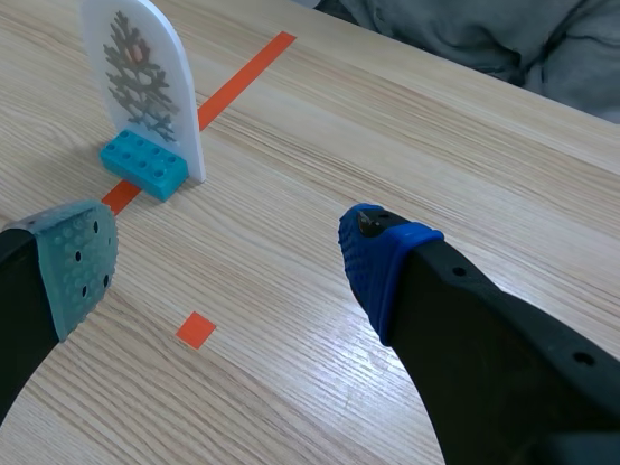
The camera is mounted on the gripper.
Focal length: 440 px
The real width of the small blue brick at (139, 160) is roughly 3.6cm.
From one end to the other, the small blue brick at (139, 160) is roughly 6.7cm.
Looking through the camera, the small blue brick at (139, 160) is about 34.6cm away.
